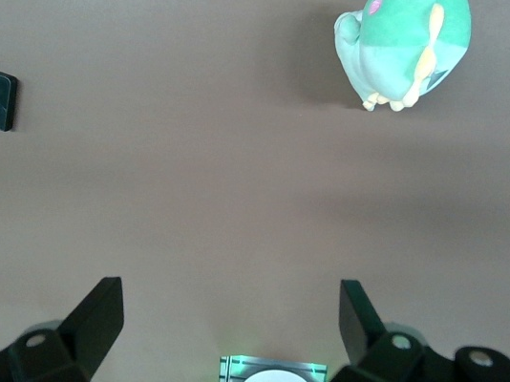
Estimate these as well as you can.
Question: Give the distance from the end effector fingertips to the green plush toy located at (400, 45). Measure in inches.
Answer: 11.1

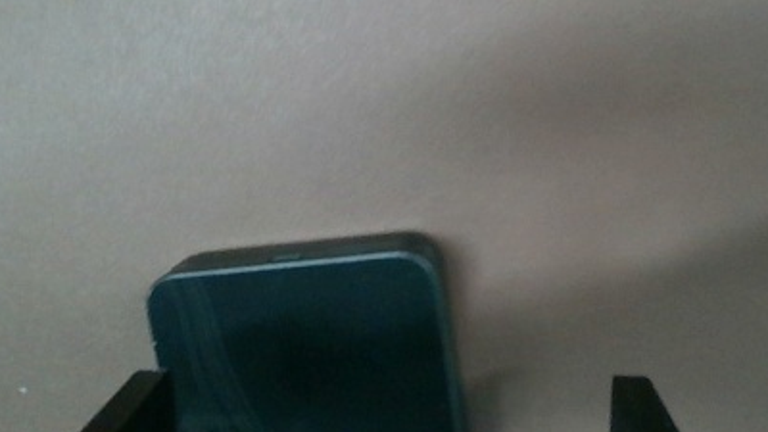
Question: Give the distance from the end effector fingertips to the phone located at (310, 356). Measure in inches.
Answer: 1.0

